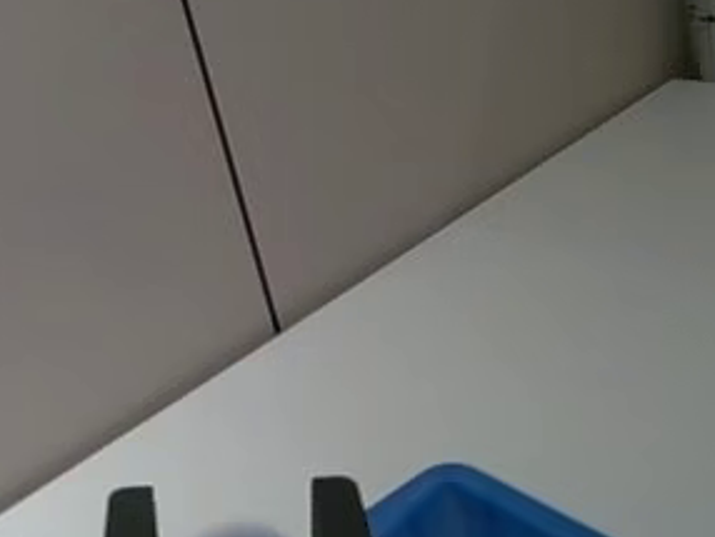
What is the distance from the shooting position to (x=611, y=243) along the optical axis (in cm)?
62.5

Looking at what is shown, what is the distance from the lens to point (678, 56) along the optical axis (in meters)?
0.828

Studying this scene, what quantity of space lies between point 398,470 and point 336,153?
0.702 ft

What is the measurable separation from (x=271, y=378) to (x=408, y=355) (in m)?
0.077

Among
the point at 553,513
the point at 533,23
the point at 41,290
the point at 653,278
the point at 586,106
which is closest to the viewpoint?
the point at 553,513

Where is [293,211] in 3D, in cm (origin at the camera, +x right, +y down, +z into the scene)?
(-3.9, -3.5, 59.7)

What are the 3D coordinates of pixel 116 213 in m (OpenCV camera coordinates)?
(-0.127, -0.029, 0.510)

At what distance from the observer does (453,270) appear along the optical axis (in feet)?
2.076

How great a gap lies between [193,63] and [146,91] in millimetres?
33

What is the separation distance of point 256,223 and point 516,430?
190 mm

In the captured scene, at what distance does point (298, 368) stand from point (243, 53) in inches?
7.11

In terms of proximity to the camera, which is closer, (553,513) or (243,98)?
(553,513)

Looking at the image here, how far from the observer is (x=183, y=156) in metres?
0.532

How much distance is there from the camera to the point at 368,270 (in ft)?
2.142

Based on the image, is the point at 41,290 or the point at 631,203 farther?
the point at 631,203

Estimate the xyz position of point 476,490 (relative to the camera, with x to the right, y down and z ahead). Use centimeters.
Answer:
(3.9, 7.5, 35.5)

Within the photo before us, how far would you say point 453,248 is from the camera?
65.6 centimetres

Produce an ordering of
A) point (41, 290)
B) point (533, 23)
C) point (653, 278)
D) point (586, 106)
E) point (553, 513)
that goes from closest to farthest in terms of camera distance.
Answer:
point (553, 513), point (41, 290), point (653, 278), point (533, 23), point (586, 106)

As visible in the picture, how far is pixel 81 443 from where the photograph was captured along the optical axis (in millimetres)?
529

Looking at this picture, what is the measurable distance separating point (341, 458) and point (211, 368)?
0.121 m

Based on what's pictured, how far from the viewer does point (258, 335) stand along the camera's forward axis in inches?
23.58

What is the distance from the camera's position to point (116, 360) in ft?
1.745

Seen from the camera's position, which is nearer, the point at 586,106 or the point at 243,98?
the point at 243,98
